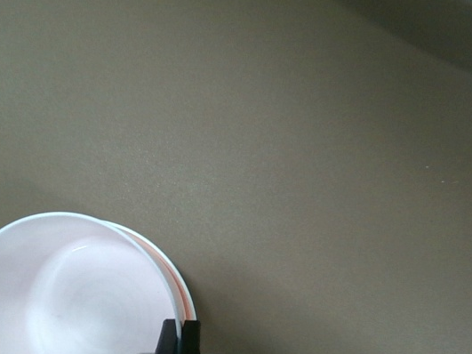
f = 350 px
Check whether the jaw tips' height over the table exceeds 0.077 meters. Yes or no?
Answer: no
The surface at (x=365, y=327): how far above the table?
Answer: 0.000 meters
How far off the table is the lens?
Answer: 0.221 meters
